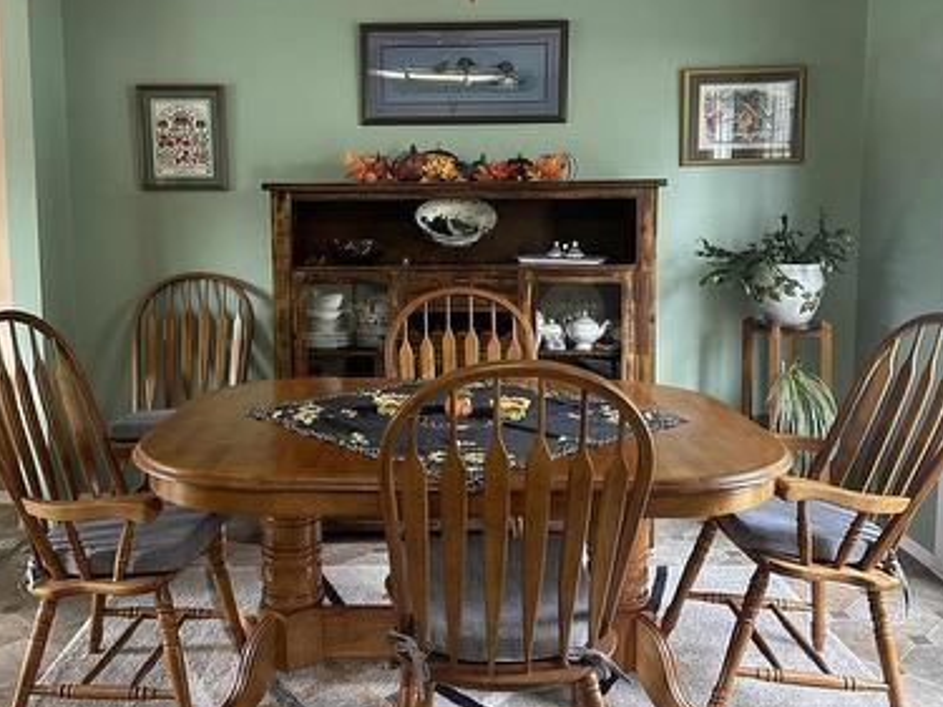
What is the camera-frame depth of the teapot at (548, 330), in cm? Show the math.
Edge pixels: (542, 313), (543, 348)
Real span across the line of sight: about 14.2 cm
Span in pixels = sqrt((543 - 542)^2 + (348 - 313)^2) = 35 px
Focal length: about 850 px
Distance = focal length * real span / span in pixels = 850 * 14.2 / 35 = 344.9 cm
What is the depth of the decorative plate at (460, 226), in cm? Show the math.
Edge pixels: (414, 220), (497, 220)
Real span across the line of sight: about 33.0 cm
Span in pixels = 497 - 414 = 83 px
Distance = focal length * real span / span in pixels = 850 * 33.0 / 83 = 338.0 cm
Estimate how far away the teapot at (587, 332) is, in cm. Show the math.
Edge pixels: (564, 328), (608, 328)
Real span across the line of sight: about 17.2 cm
Span in pixels = 608 - 564 = 44 px
Distance = focal length * real span / span in pixels = 850 * 17.2 / 44 = 332.3 cm
